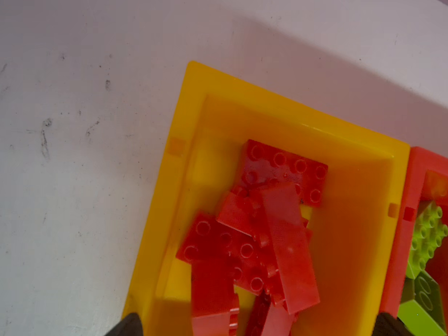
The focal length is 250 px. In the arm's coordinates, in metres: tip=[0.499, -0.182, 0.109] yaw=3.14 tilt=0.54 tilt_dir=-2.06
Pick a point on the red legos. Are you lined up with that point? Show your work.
Red legos: at (288, 247)
Where the gripper would land: (230, 280)
Error right in the image: about 0.026 m
Error up in the image: about 0.023 m
Image right, in the arm's axes = (cos(yaw), sin(yaw)) = (cos(3.14), sin(3.14)) = (-1.000, 0.002)
Image up, in the arm's axes = (-sin(yaw), cos(yaw)) = (-0.002, -1.000)
Move = error right * image right + error up * image up = 0.026 * (-1.000, 0.002) + 0.023 * (-0.002, -1.000) = (-0.026, -0.023) m
New position = tip + move = (0.499, -0.182) + (-0.026, -0.023) = (0.473, -0.205) m
Distance to move = sqrt((-0.026)^2 + (-0.023)^2) = 0.035 m
Lined up (within 0.02 m)? 0.035 >= 0.02, so no
